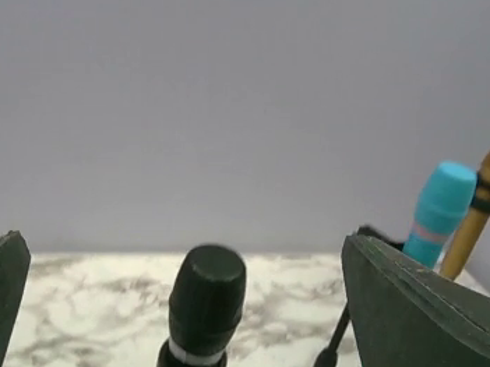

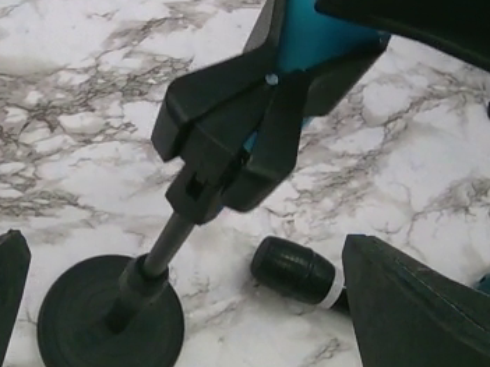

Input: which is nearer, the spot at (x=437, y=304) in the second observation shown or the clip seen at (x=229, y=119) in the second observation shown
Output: The spot at (x=437, y=304) in the second observation shown.
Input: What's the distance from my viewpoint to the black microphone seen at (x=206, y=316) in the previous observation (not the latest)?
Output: 31.6 cm.
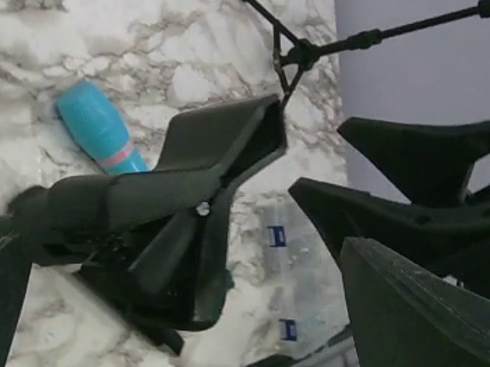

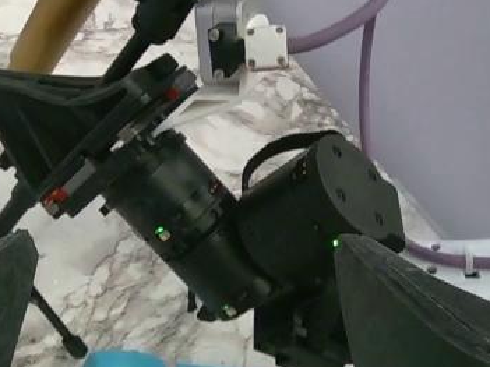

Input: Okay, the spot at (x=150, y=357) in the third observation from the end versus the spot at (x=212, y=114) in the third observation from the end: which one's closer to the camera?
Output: The spot at (x=212, y=114) in the third observation from the end.
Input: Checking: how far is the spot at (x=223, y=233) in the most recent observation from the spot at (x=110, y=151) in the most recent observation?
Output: 7.5 cm.
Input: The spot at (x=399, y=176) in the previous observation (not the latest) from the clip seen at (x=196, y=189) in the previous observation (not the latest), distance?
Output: 29.7 cm.
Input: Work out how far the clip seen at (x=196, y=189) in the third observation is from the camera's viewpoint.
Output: 14.1 cm.
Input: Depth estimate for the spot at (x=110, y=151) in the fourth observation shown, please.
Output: 28.5 cm.
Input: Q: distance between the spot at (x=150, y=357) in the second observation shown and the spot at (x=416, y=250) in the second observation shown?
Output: 28.3 cm.
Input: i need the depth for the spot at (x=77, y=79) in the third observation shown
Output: 49.1 cm.
